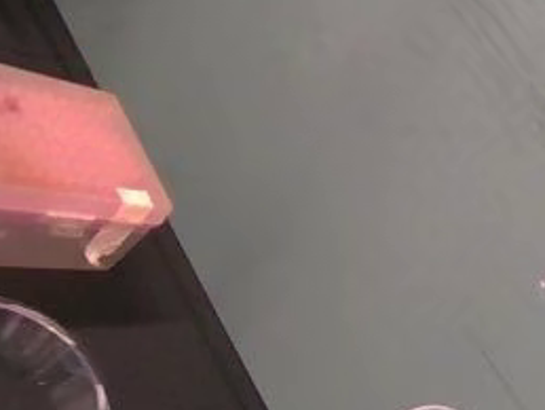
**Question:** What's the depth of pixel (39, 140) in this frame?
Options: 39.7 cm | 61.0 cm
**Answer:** 39.7 cm

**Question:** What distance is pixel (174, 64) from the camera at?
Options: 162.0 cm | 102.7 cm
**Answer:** 102.7 cm

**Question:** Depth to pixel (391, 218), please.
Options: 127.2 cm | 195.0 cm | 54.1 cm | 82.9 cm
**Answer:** 82.9 cm

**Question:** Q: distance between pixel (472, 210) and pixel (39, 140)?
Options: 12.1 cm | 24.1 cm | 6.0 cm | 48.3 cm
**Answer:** 48.3 cm

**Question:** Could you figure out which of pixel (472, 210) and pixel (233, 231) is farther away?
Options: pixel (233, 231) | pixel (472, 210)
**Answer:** pixel (233, 231)

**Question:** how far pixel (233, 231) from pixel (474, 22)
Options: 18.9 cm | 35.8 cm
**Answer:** 35.8 cm

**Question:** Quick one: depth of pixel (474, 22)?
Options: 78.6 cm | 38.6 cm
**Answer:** 78.6 cm

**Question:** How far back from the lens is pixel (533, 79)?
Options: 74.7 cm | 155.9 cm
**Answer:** 74.7 cm

